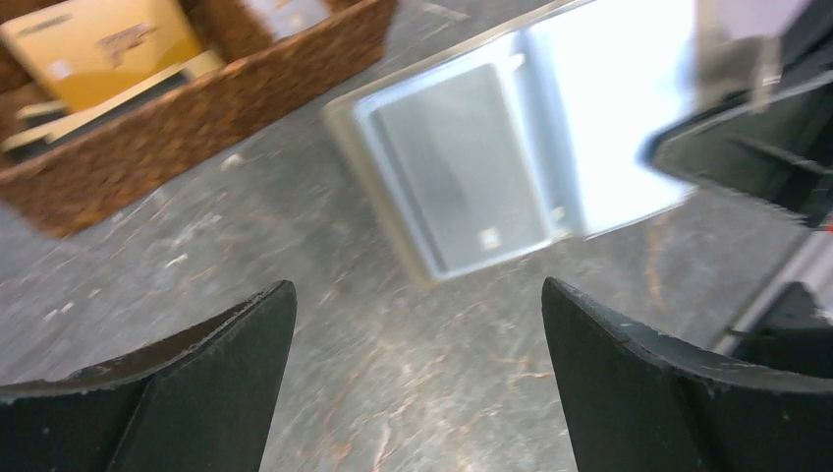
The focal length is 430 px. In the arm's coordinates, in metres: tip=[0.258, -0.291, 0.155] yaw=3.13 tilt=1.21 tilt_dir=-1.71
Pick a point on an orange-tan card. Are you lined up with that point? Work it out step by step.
Orange-tan card: at (98, 44)
Where the gripper would land if lowered straight down: (351, 327)
Error right in the image ~ -0.159 m
Error up in the image ~ 0.152 m
Image right, in the arm's axes = (cos(yaw), sin(yaw)) = (cos(3.13), sin(3.13)) = (-1.000, 0.012)
Image up, in the arm's axes = (-sin(yaw), cos(yaw)) = (-0.012, -1.000)
Move = error right * image right + error up * image up = -0.159 * (-1.000, 0.012) + 0.152 * (-0.012, -1.000) = (0.157, -0.154) m
Target = tip + move = (0.258, -0.291) + (0.157, -0.154) = (0.415, -0.445) m
Length of the move = sqrt(0.157**2 + (-0.154)**2) = 0.220 m
Lined up (within 0.02 m)? 0.220 >= 0.02, so no
